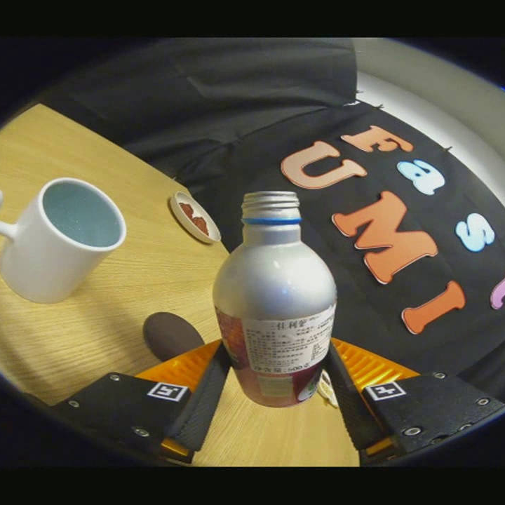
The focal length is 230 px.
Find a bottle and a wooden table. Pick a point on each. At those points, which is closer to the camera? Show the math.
Bottle: at (275, 301), depth ≈ 9.6 cm
Wooden table: at (97, 330), depth ≈ 15.8 cm
Compare the depths: 9.6 < 15.8
Answer: bottle
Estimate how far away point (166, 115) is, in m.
0.631
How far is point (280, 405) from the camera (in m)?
0.127
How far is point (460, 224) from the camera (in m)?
0.727
